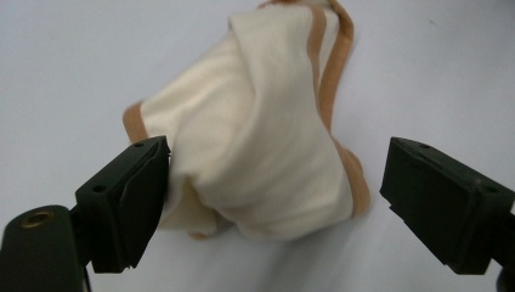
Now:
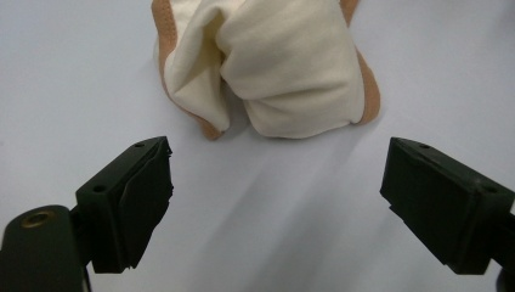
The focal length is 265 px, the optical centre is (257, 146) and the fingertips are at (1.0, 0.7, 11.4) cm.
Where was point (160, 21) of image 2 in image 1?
[133, 135]
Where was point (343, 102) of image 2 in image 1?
[329, 216]
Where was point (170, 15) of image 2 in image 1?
[142, 129]
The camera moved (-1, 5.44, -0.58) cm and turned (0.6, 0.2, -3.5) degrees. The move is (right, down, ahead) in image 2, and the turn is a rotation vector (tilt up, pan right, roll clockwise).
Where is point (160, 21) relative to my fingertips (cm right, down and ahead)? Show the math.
In image 1: (133, 135)
Lens distortion: small
Without the rotation = (133, 135) rotated by (-0.6, -0.2, 3.5) degrees = (133, 130)
Disparity in y = 130 - 21 = 109 px
Pixels from centre = 130 - 146 = -16 px
Depth = (focal length × move down - pixels from centre × move ahead) / disparity = (265 × 5.44 - (-16) × (-0.58)) / 109 = (1441.6 - 9.28) / 109 = 1432.32 / 109 = 13.1 cm
Right of the camera = (x - centre x) × depth / focal length = (160 - 257) × 13.1 / 265 = -4.8 cm
Down from the camera = (y - centre y) × depth / focal length = (21 - 146) × 13.1 / 265 = -6.2 cm
Offset = (right, down, depth) - fingertips = (-4.8, -6.2, 13.1) - (1.0, 0.7, 11.4) = (-5.8, -6.9, 1.7) cm
Between the fingers? no
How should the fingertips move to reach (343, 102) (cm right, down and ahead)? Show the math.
In image 1: (329, 216)
Lens distortion: small
Without the rotation = (329, 216) rotated by (-0.6, -0.2, 3.5) degrees = (324, 223)
Disparity in y = 223 - 102 = 121 px
Pixels from centre = 223 - 146 = 77 px
Depth = (focal length × move down - pixels from centre × move ahead) / disparity = (265 × 5.44 - 77 × (-0.58)) / 121 = (1441.6 - (-44.66)) / 121 = 1486.26 / 121 = 12.3 cm
Right of the camera = (x - centre x) × depth / focal length = (343 - 257) × 12.3 / 265 = 4.0 cm
Down from the camera = (y - centre y) × depth / focal length = (102 - 146) × 12.3 / 265 = -2.0 cm
Offset = (right, down, depth) - fingertips = (4.0, -2.0, 12.3) - (1.0, 0.7, 11.4) = (3.0, -2.7, 0.9) cm
Between the fingers? no
